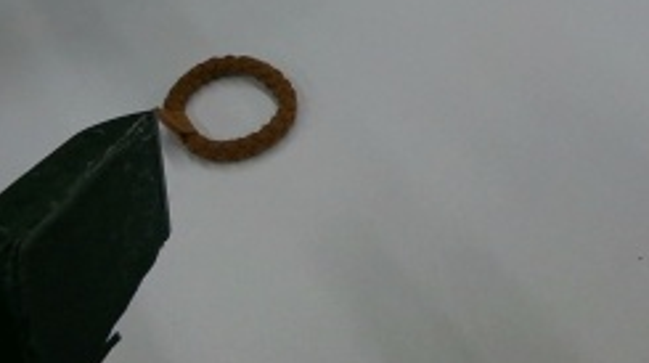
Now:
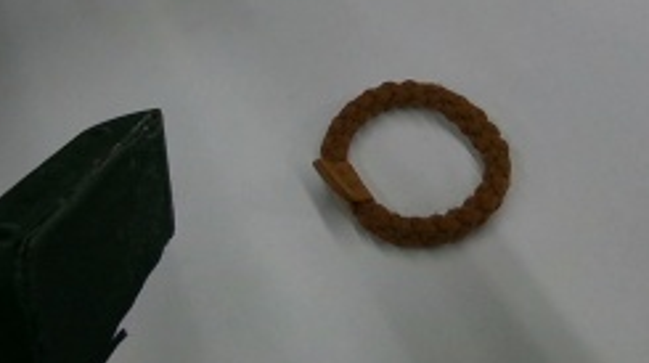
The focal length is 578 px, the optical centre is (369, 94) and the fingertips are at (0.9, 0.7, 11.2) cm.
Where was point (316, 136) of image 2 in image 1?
[160, 96]
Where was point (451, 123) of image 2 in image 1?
[258, 81]
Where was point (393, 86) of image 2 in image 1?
[217, 60]
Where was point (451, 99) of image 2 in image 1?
[258, 65]
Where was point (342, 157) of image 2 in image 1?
[179, 109]
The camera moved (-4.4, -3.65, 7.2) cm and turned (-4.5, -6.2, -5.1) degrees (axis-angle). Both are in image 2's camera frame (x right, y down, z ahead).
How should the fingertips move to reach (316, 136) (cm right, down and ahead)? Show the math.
Same point in image 1: (160, 96)
Lens distortion: small
Corrected for the turn = (160, 96) rotated by (4.5, 6.2, 5.1) degrees = (230, 36)
Disparity in y = 36 - 136 = -100 px
Pixels from centre = 36 - 94 = -58 px
Depth = (focal length * move down - pixels from centre * move ahead) / disparity = (578 * (-3.65) - (-58) * 7.2) / (-100) = (-2109.7 - (-417.6)) / (-100) = -1692.1 / (-100) = 16.9 cm
Right of the camera = (x - centre x) * depth / focal length = (316 - 369) * 16.9 / 578 = -1.5 cm
Down from the camera = (y - centre y) * depth / focal length = (136 - 94) * 16.9 / 578 = 1.2 cm
Offset = (right, down, depth) - fingertips = (-1.5, 1.2, 16.9) - (0.9, 0.7, 11.2) = (-2.4, 0.5, 5.7) cm
Would closing now pinch that exact spot? no
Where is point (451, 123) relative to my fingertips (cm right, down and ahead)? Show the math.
Same point in image 1: (258, 81)
Lens distortion: small
Corrected for the turn = (258, 81) rotated by (4.5, 6.2, 5.1) degrees = (325, 29)
Disparity in x = 325 - 451 = -126 px
Pixels from centre = 325 - 369 = -44 px
Depth = (focal length * move right - pixels from centre * move ahead) / disparity = (578 * (-4.4) - (-44) * 7.2) / (-126) = (-2543.2 - (-316.8)) / (-126) = -2226.4 / (-126) = 17.7 cm
Right of the camera = (x - centre x) * depth / focal length = (451 - 369) * 17.7 / 578 = 2.5 cm
Down from the camera = (y - centre y) * depth / focal length = (123 - 94) * 17.7 / 578 = 0.9 cm
Offset = (right, down, depth) - fingertips = (2.5, 0.9, 17.7) - (0.9, 0.7, 11.2) = (1.6, 0.2, 6.5) cm
Would closing now pinch that exact spot? no
